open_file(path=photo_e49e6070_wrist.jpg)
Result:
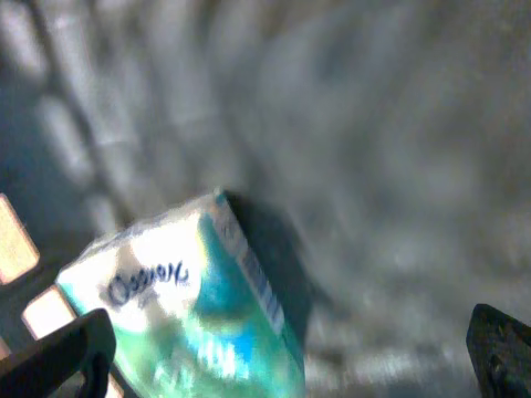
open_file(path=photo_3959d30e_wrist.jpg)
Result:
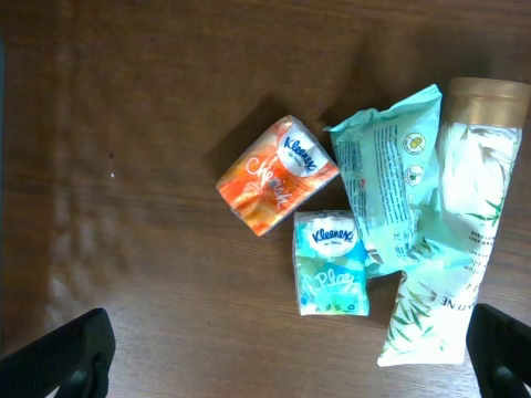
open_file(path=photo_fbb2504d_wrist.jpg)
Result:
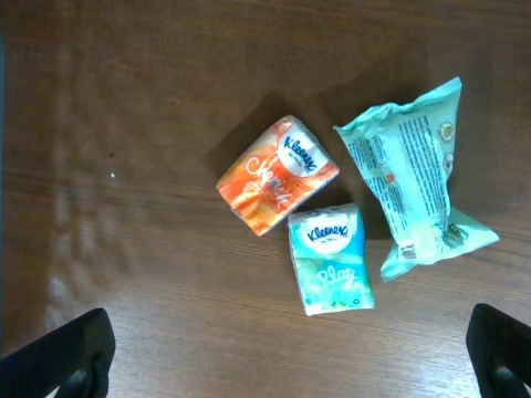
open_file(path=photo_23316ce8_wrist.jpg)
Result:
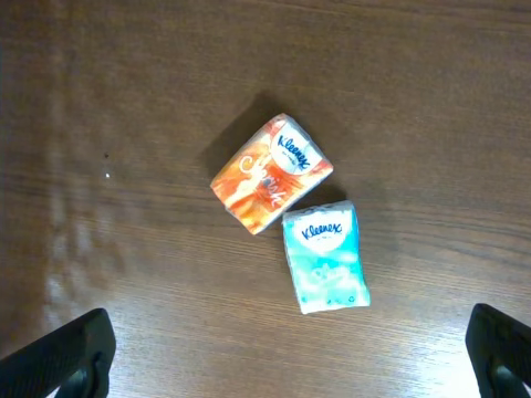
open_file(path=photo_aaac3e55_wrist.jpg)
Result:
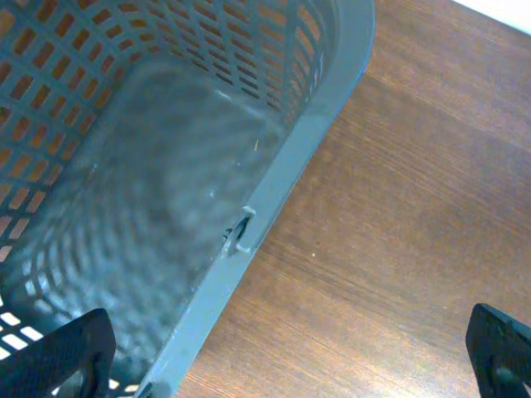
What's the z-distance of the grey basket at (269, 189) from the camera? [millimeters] 179 millimetres.
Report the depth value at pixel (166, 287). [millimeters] 438 millimetres.
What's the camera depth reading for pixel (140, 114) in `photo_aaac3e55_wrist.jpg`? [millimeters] 466 millimetres.
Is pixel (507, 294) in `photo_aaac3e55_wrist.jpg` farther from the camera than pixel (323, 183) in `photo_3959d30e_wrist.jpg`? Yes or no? Yes.
